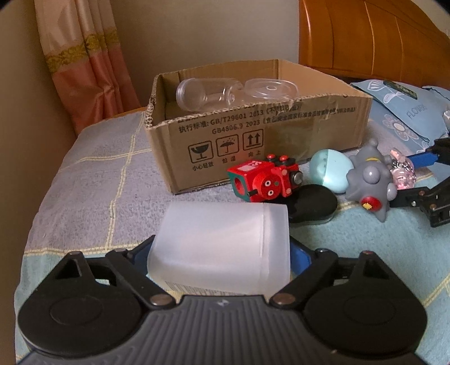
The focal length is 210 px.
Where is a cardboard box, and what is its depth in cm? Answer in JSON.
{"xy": [194, 147], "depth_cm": 17.3}
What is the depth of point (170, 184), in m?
0.193
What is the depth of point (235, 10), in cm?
62.6
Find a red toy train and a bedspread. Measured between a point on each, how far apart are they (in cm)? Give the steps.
Red toy train: pixel (256, 180), depth ≈ 16.0 cm
Bedspread: pixel (107, 199), depth ≈ 20.7 cm
Difference in the image plane ≈ 15.5 cm
Depth difference = 20.7 - 16.0 = 4.7 cm
Total distance = √(difference in the image plane² + depth difference²) = √(15.5² + 4.7²) = 16.2 cm
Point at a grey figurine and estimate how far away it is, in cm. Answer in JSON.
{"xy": [372, 186], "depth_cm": 14.8}
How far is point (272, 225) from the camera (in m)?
0.120
